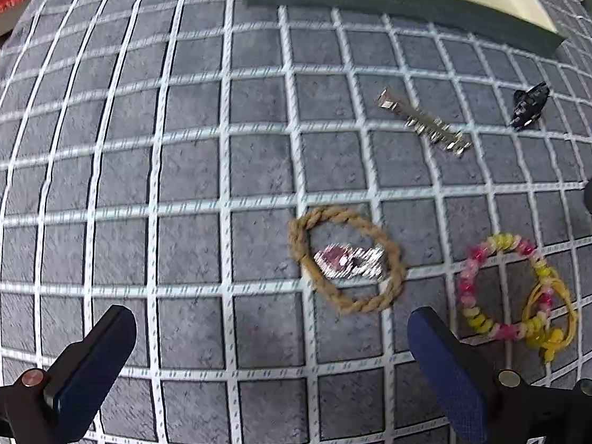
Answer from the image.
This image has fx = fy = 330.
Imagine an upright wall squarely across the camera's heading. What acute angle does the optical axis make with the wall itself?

14°

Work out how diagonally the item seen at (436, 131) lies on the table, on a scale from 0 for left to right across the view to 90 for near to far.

28°

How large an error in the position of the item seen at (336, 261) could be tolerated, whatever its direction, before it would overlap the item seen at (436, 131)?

7.4 cm

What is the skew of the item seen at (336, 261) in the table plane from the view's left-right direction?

1°

